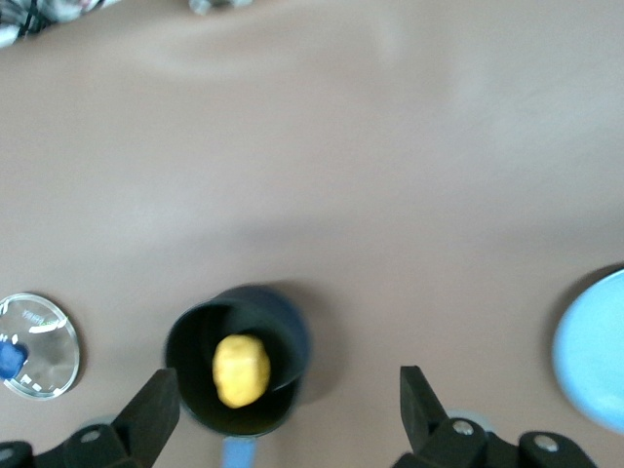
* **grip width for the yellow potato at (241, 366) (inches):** 2.7
